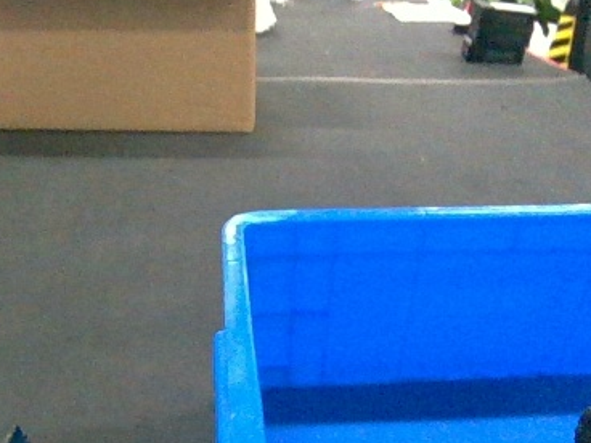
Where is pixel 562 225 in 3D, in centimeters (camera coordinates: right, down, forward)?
(19.4, 0.4, 49.1)

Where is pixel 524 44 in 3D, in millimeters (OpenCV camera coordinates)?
(536, -415, 1634)

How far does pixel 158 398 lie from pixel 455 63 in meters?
1.34

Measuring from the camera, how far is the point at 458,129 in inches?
47.71

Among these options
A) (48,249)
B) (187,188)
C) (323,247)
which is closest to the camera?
(323,247)

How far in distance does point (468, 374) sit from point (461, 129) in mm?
741

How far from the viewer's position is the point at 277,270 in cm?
48.0

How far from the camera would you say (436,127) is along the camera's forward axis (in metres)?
1.21

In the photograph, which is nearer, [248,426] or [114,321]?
[248,426]

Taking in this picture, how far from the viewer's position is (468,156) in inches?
42.82

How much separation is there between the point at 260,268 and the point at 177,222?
38.6 centimetres

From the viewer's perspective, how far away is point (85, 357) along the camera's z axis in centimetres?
58.3

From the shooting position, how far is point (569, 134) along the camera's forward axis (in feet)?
3.95

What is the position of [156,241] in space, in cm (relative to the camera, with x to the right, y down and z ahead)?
(-17.1, 2.5, 79.2)

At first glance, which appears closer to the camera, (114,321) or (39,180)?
(114,321)

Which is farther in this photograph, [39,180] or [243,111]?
[243,111]

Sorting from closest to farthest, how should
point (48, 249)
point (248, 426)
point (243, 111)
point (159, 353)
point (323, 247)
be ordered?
point (248, 426), point (323, 247), point (159, 353), point (48, 249), point (243, 111)

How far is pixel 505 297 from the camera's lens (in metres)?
0.52

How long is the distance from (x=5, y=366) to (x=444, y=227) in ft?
1.32

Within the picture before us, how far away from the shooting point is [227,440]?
11.27 inches

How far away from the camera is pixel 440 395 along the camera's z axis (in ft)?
1.74

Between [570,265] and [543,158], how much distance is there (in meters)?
0.63

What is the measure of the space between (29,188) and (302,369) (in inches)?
22.70
